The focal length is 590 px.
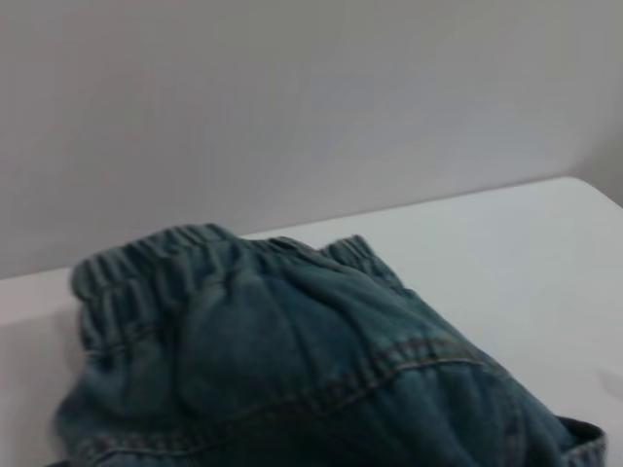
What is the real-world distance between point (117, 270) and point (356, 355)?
0.360ft

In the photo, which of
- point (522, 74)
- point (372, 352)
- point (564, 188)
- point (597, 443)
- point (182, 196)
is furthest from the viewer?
point (564, 188)

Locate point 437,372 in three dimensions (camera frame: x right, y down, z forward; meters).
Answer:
(0.048, 0.049, 0.214)

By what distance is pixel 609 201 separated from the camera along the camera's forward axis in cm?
58.5

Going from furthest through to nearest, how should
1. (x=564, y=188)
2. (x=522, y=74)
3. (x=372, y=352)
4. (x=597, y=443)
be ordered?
(x=564, y=188), (x=522, y=74), (x=597, y=443), (x=372, y=352)

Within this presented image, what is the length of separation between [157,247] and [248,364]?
72mm

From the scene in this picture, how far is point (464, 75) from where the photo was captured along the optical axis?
0.394 m

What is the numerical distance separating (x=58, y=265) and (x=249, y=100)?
0.135 metres

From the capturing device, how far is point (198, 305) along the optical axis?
0.237 meters

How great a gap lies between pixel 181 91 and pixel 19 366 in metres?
0.146

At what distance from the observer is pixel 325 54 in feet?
1.037

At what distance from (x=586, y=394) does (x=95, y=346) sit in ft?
0.934

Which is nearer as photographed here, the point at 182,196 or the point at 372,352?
the point at 372,352

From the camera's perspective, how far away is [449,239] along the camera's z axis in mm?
446

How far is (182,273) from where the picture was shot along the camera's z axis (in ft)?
0.814

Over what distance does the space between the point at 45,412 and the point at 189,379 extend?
77 millimetres

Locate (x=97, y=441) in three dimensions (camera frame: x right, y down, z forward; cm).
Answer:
(-8.2, 8.1, 23.6)

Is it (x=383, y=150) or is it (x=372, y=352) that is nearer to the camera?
(x=372, y=352)

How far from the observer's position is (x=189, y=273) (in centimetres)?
24.7

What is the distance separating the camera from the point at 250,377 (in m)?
0.219

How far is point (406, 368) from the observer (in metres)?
0.209

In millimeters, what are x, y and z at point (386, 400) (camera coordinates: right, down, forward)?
(28, 57, 205)
